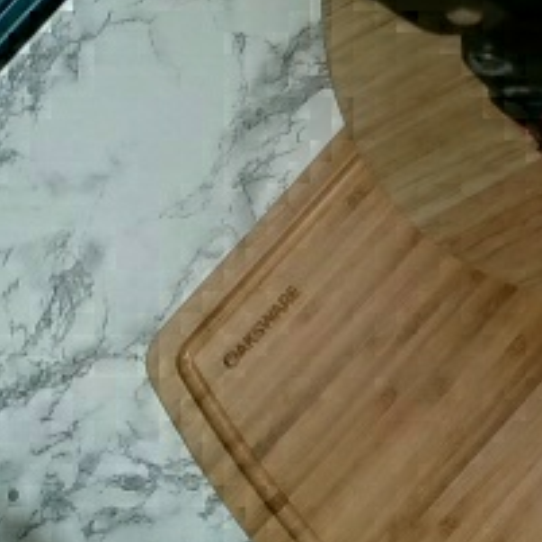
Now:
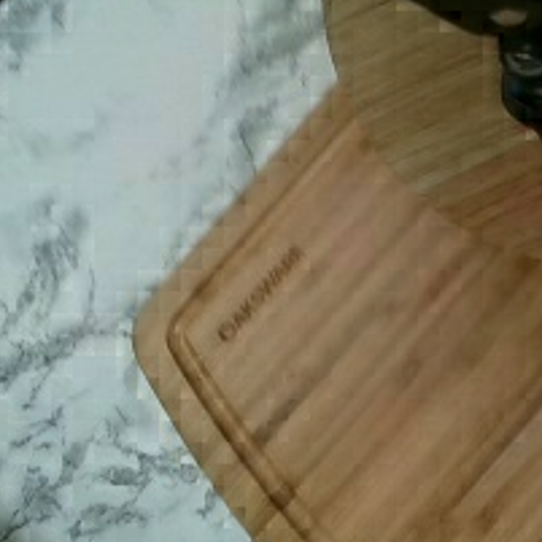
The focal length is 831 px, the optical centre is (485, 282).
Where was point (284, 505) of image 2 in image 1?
[278, 510]
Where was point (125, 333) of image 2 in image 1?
[136, 356]
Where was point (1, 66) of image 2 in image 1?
[18, 108]
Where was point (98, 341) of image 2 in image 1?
[111, 363]
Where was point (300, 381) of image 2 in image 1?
[293, 404]
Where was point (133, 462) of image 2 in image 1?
[142, 470]
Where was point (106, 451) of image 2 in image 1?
[118, 460]
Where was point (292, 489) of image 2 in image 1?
[285, 496]
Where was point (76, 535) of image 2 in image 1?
[89, 533]
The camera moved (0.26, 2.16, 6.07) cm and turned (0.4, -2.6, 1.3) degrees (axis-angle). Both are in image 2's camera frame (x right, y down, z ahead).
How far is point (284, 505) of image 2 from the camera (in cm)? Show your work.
Same point in image 1: (278, 510)
Lens distortion: small
With the camera's turn undone = (278, 510) rotated by (-0.4, 2.6, -1.3) degrees = (322, 518)
Shift in x = 322 - 284 = 38 px
Pixels from centre = 322 - 485 = -163 px
Depth = (focal length × move right - pixels from centre × move ahead) / shift = (831 × 0.26 - (-163) × 6.07) / 38 = (216.06 - (-989.41)) / 38 = 1205.47 / 38 = 31.7 cm
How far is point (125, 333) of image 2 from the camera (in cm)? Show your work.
Same point in image 1: (136, 356)
Lens distortion: small
With the camera's turn undone = (136, 356) rotated by (-0.4, 2.6, -1.3) degrees = (181, 368)
Shift in x = 181 - 125 = 56 px
Pixels from centre = 181 - 485 = -304 px
Depth = (focal length × move right - pixels from centre × move ahead) / shift = (831 × 0.26 - (-304) × 6.07) / 56 = (216.06 - (-1845.28)) / 56 = 2061.34 / 56 = 36.8 cm
